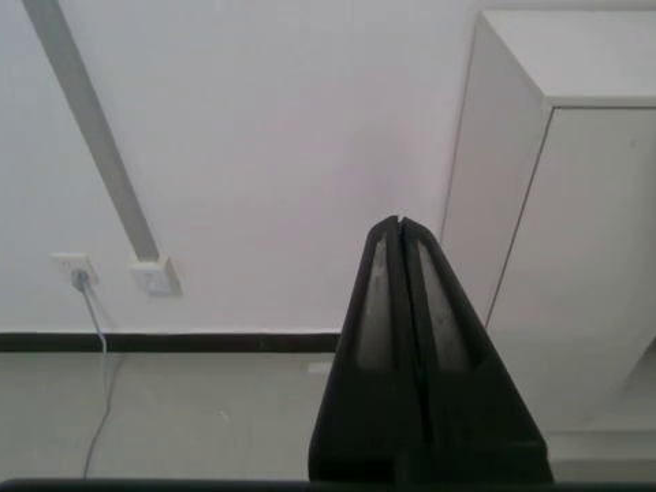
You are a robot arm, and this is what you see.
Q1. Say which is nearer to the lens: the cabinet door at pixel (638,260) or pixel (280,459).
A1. the cabinet door at pixel (638,260)

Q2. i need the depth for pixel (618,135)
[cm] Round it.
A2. 38 cm

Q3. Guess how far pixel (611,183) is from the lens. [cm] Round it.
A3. 42 cm

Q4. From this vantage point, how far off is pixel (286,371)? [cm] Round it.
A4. 105 cm

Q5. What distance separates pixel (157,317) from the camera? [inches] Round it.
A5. 41 in

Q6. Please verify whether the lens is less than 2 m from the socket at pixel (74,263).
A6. yes

